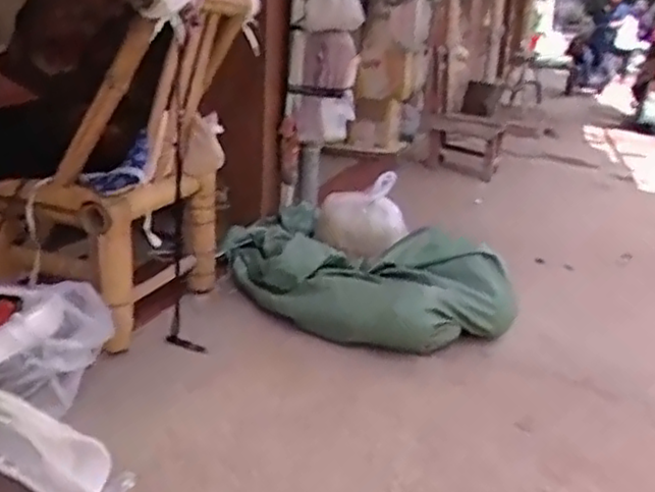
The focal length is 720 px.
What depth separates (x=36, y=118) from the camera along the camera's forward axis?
1407mm

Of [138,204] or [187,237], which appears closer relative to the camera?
[138,204]

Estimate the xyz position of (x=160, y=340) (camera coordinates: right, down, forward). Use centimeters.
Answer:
(-34.1, 19.3, 147.2)

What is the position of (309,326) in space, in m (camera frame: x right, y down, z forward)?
(-0.042, 0.183, 1.641)

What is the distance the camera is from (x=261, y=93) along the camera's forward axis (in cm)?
181.3

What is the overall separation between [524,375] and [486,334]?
127mm

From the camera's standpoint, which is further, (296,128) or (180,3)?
(296,128)

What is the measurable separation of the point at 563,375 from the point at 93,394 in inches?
44.07

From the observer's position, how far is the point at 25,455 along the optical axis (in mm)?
697

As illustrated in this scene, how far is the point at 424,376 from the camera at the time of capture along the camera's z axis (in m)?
1.570

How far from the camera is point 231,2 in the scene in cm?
146.0

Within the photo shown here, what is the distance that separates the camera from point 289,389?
56.33 inches

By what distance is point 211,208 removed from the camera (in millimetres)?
1660

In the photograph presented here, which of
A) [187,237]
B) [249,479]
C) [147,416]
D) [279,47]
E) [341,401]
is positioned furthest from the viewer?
[279,47]

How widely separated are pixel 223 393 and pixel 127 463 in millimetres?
259

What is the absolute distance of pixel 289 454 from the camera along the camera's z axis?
50.45 inches

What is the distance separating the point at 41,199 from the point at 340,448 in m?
0.720

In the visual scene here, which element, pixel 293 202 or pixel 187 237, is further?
pixel 293 202

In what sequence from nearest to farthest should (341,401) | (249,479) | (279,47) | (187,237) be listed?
(249,479) → (341,401) → (187,237) → (279,47)

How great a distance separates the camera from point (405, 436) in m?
1.361

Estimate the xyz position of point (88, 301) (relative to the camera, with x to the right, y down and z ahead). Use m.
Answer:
(-0.417, 0.096, 1.253)

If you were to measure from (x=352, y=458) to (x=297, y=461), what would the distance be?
0.100 metres

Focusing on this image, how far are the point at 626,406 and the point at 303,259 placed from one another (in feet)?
2.555
